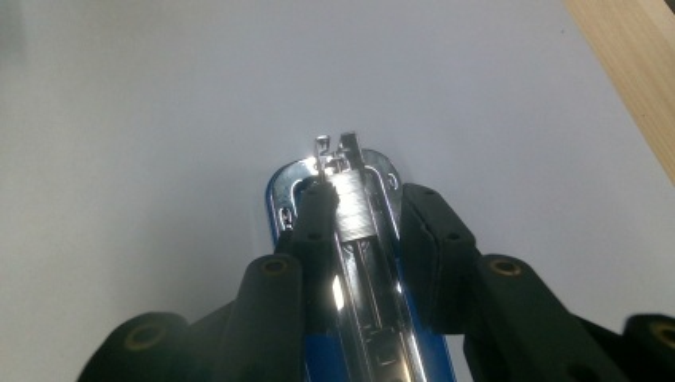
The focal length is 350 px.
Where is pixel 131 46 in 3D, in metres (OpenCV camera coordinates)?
(-0.104, -0.072, 0.173)

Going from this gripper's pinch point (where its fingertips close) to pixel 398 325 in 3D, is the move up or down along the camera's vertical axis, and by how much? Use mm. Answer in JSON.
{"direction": "down", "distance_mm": 31}

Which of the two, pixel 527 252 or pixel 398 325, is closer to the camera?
pixel 398 325

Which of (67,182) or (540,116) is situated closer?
(67,182)

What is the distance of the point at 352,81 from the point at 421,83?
0.04 m

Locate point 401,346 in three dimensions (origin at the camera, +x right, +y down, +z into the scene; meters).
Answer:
(0.018, 0.043, 0.095)

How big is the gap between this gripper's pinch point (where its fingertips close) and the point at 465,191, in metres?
0.07

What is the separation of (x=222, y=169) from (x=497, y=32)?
0.544ft

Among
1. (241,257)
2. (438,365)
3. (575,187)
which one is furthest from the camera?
(575,187)

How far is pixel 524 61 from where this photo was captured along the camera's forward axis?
186 millimetres

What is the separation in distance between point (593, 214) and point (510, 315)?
140 mm

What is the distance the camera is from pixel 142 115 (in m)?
0.16

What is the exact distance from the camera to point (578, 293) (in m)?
0.15

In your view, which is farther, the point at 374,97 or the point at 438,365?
the point at 374,97

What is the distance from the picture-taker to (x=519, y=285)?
2.44 inches

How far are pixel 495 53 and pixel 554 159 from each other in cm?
6.6

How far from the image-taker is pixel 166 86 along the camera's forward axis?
0.17 m

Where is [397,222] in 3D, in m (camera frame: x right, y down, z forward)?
(0.017, 0.009, 0.099)

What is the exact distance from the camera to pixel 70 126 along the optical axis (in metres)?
0.16

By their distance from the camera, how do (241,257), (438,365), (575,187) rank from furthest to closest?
(575,187)
(241,257)
(438,365)

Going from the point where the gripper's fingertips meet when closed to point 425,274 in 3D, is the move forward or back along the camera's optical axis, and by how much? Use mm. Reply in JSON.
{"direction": "back", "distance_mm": 36}

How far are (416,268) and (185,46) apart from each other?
162mm

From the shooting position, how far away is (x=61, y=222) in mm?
143

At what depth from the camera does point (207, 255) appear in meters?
0.14

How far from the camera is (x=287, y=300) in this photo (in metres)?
0.06

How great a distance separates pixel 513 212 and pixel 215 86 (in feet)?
0.50

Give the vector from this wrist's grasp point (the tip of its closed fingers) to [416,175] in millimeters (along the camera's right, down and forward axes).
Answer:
(28, -13, 48)
